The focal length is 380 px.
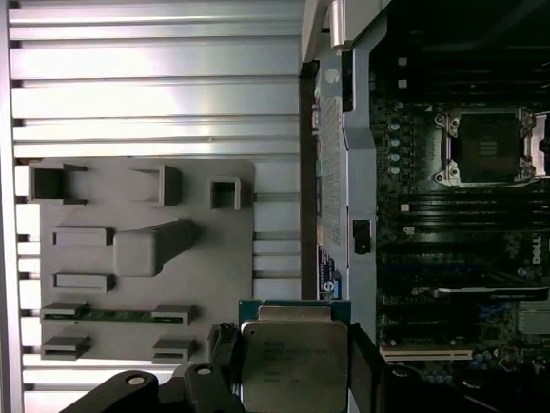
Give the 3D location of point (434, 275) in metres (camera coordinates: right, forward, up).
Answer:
(0.138, 0.326, -0.060)

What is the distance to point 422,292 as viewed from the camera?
30.9cm

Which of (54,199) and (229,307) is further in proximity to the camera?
(229,307)

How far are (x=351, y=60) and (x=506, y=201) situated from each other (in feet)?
0.780

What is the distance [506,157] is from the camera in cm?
36.1

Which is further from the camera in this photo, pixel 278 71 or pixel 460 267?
pixel 278 71

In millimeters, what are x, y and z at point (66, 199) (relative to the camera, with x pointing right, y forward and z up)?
(-195, 347, 7)

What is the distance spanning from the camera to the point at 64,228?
370 mm

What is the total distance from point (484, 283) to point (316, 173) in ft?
0.564

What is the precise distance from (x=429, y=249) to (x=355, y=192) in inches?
7.47

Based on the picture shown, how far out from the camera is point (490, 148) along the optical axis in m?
0.362

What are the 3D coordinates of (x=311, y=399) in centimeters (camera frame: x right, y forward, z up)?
(1.4, 14.6, -7.5)

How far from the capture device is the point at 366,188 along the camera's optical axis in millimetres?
214

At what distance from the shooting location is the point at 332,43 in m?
0.225

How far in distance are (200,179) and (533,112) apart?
32.6 cm

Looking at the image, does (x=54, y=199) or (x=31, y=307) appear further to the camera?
(x=31, y=307)

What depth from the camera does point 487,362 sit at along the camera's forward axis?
1.202 feet

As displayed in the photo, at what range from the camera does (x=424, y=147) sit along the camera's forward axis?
36.0cm

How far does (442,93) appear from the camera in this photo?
36.0 centimetres

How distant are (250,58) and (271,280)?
22.5cm

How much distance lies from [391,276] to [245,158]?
18.5 cm
